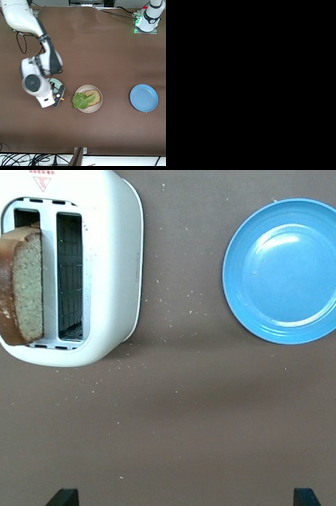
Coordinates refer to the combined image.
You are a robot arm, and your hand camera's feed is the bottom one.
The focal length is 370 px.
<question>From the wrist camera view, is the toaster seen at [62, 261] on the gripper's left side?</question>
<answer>Yes</answer>
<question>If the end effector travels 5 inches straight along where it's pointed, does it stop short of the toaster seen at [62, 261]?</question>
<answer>Yes</answer>
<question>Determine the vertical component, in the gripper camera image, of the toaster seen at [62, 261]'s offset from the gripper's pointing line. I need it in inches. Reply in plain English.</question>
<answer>In the eye-in-hand camera, the up/down gap between the gripper's aim and the toaster seen at [62, 261] is 5.7 inches up.</answer>
